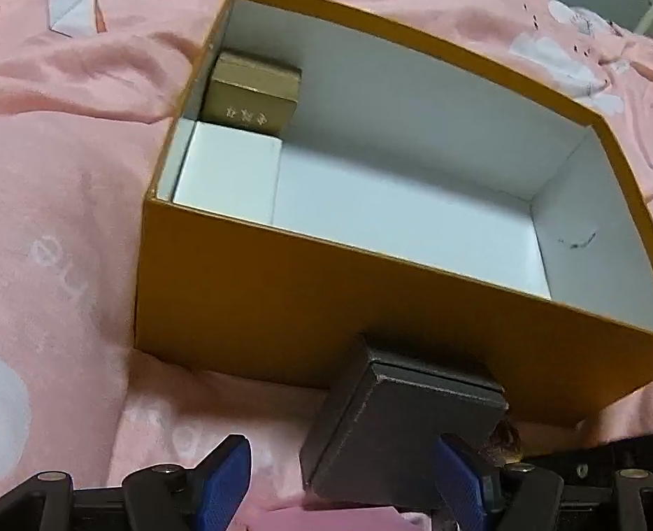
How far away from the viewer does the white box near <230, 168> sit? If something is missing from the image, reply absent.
Roughly 31.8 centimeters.
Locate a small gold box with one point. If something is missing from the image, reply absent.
<254, 91>
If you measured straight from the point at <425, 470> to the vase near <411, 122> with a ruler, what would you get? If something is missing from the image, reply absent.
absent
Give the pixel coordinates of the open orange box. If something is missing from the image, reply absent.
<313, 315>
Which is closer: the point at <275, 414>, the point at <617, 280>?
The point at <275, 414>.
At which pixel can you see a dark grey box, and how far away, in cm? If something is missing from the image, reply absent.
<398, 434>, 21.5 centimeters
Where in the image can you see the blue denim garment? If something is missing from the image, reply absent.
absent
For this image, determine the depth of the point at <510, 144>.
Roughly 40.5 centimeters.
